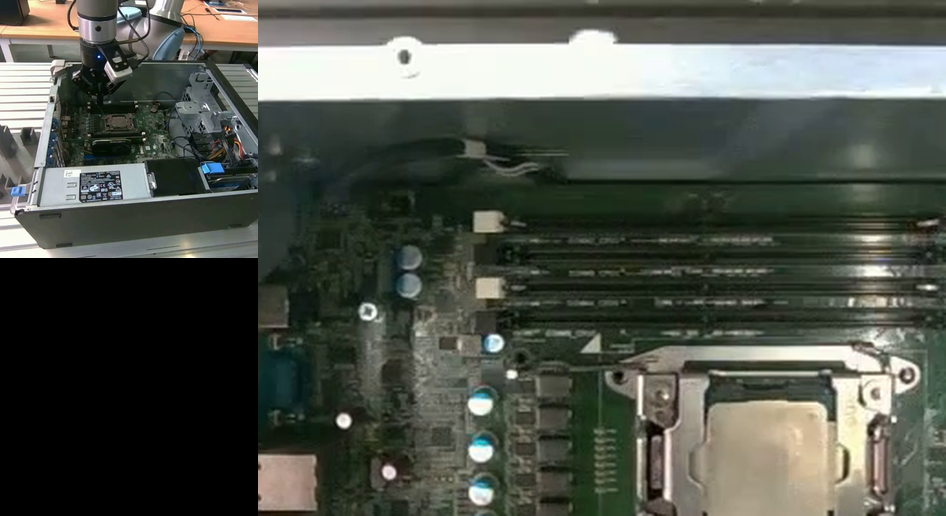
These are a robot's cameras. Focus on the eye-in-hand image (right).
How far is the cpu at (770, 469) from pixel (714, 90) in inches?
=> 6.7 in
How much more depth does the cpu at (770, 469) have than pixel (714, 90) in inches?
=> 5.5 in
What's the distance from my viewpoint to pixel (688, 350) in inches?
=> 9.3 in
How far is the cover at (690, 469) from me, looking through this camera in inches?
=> 9.0 in
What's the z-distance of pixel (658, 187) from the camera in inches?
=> 9.0 in
